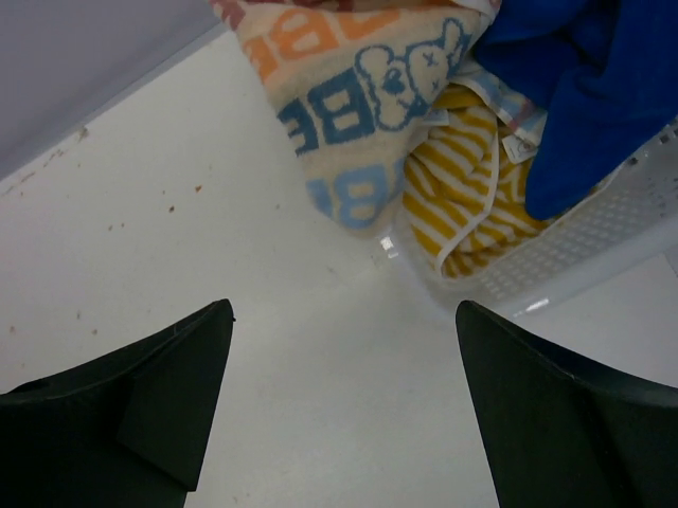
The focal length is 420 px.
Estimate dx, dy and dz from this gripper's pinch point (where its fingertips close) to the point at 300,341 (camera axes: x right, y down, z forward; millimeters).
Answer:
(-45, 61, 258)

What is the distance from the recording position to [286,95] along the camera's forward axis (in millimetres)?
249

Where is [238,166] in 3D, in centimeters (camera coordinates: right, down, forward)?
(-10.9, -9.5, 41.9)

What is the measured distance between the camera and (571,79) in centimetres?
29.7

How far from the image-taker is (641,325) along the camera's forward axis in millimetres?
353

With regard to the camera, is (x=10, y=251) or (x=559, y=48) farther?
(x=10, y=251)

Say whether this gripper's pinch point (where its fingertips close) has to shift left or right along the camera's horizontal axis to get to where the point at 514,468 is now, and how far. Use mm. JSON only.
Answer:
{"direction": "right", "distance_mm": 41}

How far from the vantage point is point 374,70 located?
0.240 m

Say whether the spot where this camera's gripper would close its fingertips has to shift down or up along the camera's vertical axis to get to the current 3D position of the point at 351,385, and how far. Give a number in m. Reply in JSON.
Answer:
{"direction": "down", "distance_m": 0.102}

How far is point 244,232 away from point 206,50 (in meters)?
0.194

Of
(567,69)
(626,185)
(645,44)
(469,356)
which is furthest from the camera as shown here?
(626,185)

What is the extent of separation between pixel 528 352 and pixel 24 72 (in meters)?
0.481

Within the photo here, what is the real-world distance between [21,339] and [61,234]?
5.12 inches

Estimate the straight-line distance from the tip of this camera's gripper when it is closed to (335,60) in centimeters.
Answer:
16.3

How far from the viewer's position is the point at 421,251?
0.309 m

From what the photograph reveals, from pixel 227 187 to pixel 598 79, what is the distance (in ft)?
1.080

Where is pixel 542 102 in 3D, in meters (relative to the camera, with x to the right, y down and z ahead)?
(0.151, -0.123, 0.320)

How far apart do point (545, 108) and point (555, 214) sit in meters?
0.084

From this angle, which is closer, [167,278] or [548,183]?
[548,183]

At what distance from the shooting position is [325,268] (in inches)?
15.87

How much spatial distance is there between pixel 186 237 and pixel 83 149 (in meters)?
0.160

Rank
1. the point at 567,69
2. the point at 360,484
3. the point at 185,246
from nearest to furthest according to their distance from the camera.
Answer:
the point at 567,69 < the point at 360,484 < the point at 185,246

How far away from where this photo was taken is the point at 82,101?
43.9cm

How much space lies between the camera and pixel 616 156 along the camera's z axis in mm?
310

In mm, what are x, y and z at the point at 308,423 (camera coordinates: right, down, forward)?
(-38, 160, 406)

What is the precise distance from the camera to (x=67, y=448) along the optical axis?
2.45 inches

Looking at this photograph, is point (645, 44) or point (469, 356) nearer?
point (469, 356)
